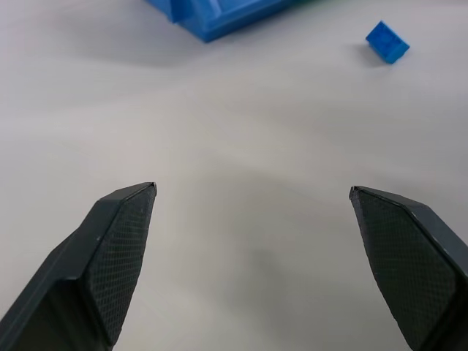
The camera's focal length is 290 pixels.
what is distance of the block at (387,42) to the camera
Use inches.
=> 8.2 inches
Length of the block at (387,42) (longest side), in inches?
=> 1.2 inches
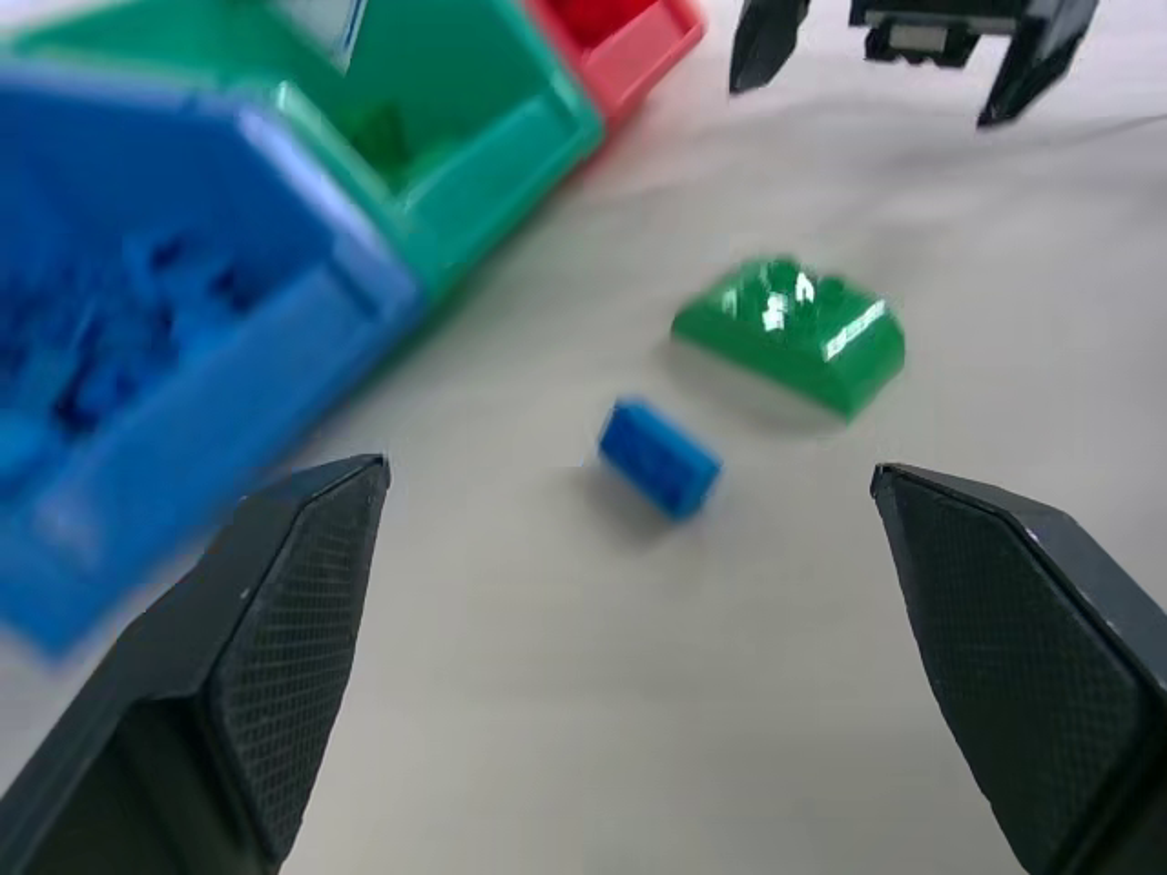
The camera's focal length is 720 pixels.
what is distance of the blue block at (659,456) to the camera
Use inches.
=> 6.8 inches
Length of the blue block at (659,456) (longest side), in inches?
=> 1.3 inches
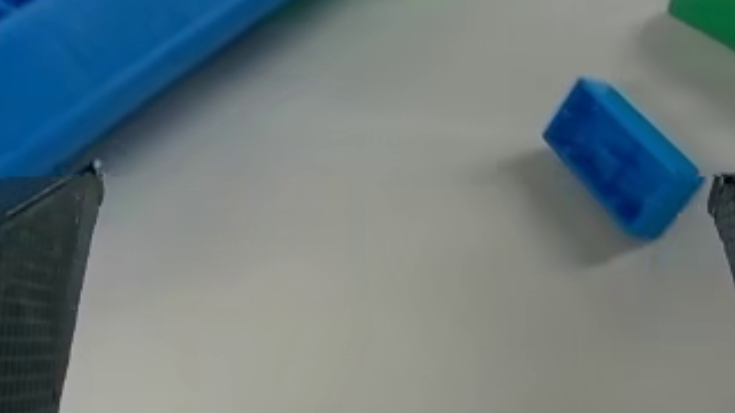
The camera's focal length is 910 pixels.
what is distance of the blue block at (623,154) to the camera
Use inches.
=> 6.7 inches
